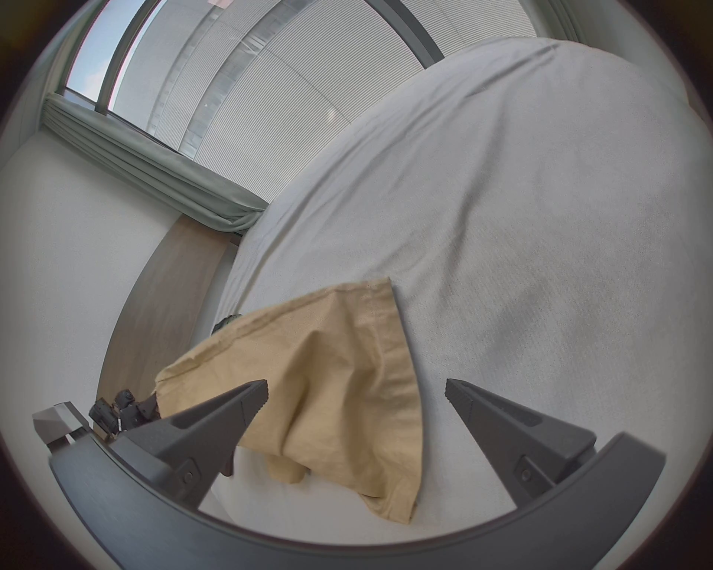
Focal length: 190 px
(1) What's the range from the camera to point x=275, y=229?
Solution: 0.689 m
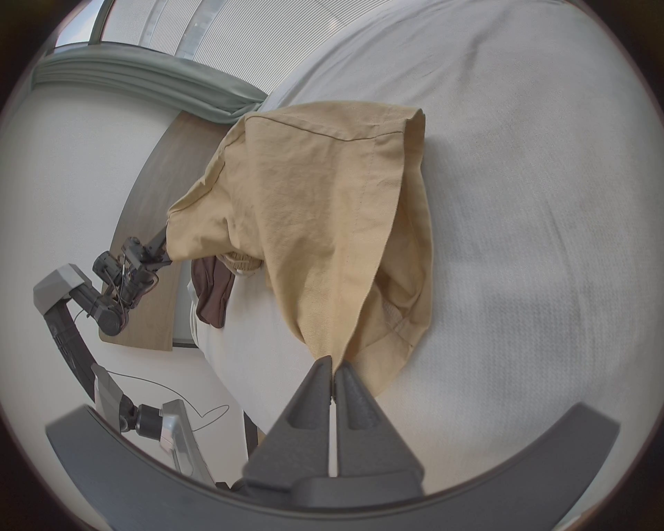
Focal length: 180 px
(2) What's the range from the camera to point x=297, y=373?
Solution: 0.171 m
